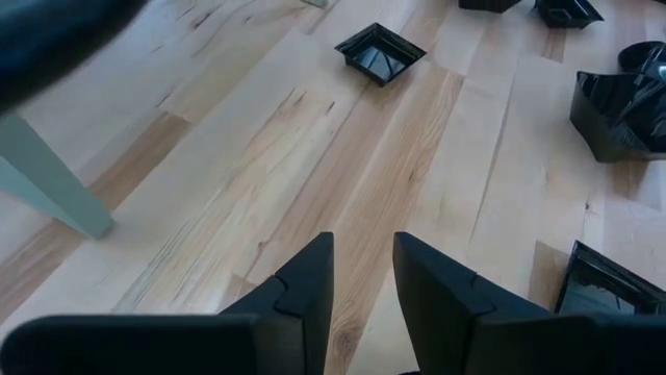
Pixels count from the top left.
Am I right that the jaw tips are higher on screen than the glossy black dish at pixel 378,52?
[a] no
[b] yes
a
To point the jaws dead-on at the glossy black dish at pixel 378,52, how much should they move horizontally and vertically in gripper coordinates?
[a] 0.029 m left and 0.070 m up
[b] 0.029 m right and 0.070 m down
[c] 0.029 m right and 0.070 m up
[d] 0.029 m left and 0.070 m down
c
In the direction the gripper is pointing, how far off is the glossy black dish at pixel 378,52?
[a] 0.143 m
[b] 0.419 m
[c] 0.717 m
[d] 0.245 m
d
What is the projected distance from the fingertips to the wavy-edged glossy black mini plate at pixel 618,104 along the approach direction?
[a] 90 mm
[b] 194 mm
b
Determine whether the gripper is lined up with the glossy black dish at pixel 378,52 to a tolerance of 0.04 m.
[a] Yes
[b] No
b
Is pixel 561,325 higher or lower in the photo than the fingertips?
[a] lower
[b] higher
a
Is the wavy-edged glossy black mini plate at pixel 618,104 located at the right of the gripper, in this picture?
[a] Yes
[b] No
a
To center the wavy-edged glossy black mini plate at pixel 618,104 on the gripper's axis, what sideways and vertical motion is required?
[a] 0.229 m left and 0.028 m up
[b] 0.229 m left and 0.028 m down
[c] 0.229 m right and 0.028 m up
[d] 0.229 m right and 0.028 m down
c
